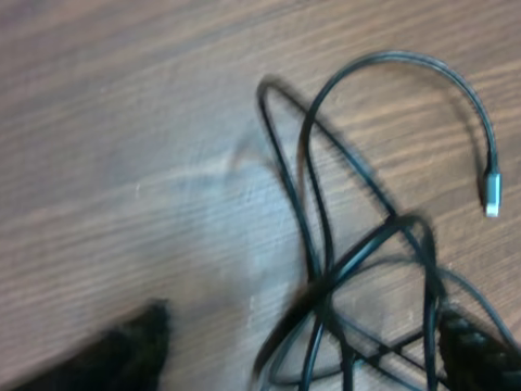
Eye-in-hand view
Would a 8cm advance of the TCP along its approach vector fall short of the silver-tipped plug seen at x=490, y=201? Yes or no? yes
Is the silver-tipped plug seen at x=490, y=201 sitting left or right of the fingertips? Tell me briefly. My answer: right.
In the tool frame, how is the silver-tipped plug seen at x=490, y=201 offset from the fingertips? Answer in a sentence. Go 12.4cm to the right, 3.7cm down and 14.6cm forward.
